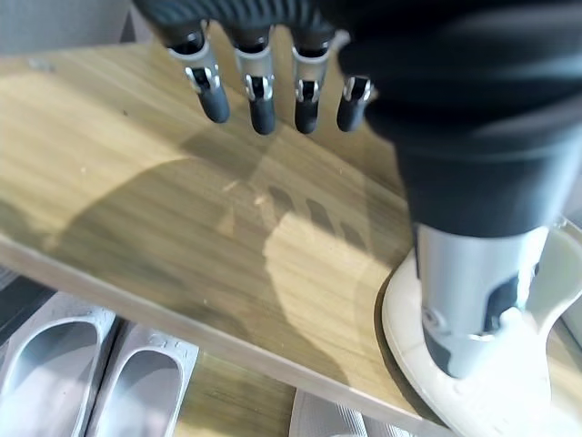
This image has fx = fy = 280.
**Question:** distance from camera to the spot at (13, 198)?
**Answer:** about 10 centimeters

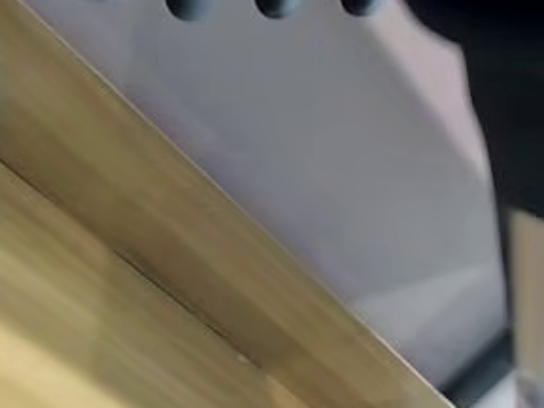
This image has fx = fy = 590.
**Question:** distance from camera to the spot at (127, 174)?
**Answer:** about 41 centimeters

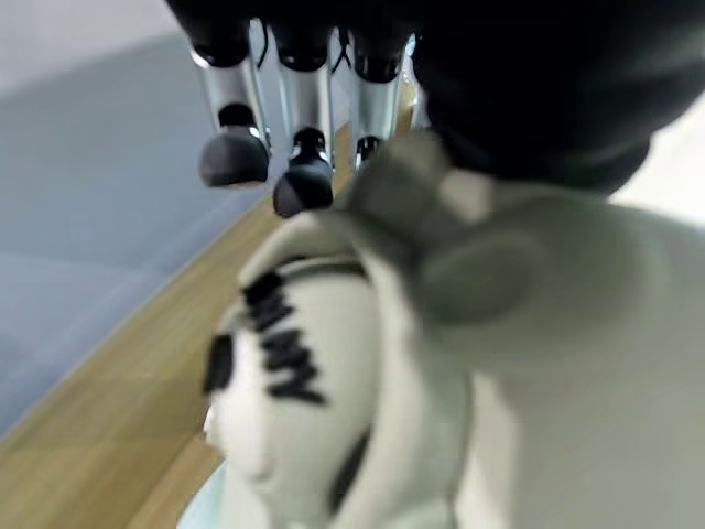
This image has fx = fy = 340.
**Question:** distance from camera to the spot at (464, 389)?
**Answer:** about 8 centimeters

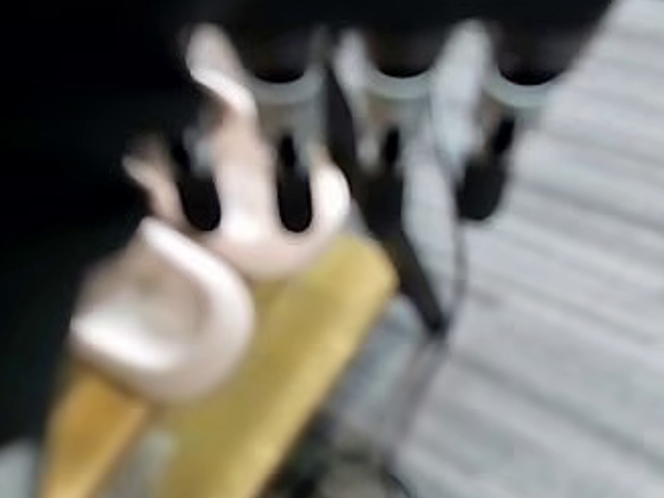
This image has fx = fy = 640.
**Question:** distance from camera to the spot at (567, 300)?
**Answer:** about 65 centimeters

